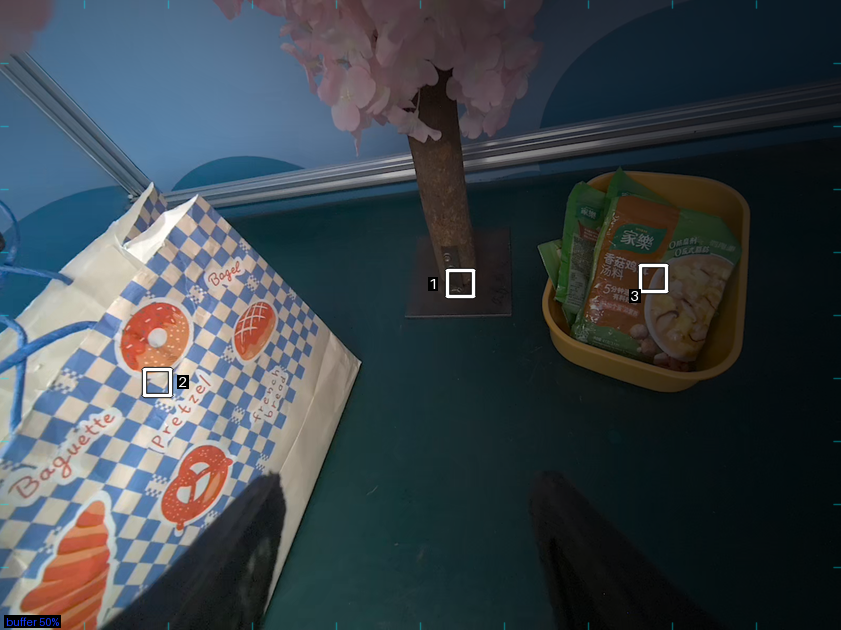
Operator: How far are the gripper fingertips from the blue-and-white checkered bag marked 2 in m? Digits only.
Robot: 0.226
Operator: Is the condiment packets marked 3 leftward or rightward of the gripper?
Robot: right
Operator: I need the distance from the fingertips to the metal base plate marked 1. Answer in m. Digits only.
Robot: 0.404
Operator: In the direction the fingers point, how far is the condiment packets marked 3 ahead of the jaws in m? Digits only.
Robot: 0.255
